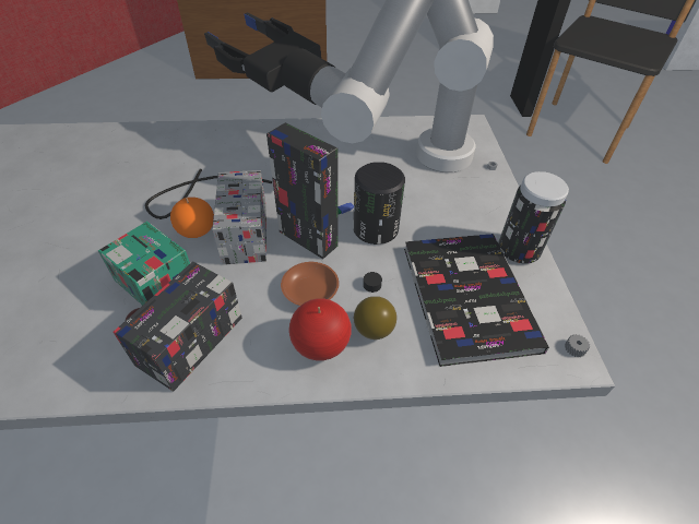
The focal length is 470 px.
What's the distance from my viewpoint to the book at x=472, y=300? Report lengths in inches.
26

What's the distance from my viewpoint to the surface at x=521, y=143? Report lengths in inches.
92

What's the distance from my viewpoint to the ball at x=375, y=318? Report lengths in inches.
23

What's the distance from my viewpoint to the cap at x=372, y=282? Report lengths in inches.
27

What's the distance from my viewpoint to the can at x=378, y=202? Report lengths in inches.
27

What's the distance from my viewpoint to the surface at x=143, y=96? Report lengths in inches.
102

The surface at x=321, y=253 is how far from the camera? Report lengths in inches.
28

